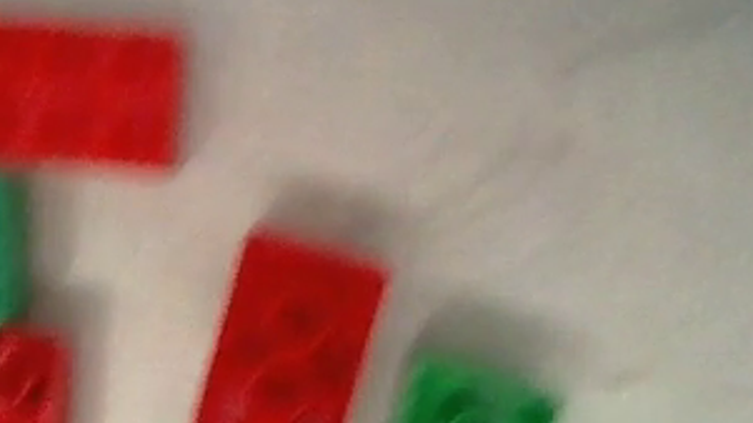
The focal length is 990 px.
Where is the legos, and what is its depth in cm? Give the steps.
Pixel: (278, 384)
Edges: (207, 366), (351, 409)
Size in the image = sqrt((351 - 207)^2 + (409 - 366)^2) = 150 px
Real size ≈ 3.2 cm
Depth = focal length * real size / size in the image = 990 * 3.2 / 150 = 21.1 cm
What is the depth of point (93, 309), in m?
0.234
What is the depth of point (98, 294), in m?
0.234
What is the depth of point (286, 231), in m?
0.229
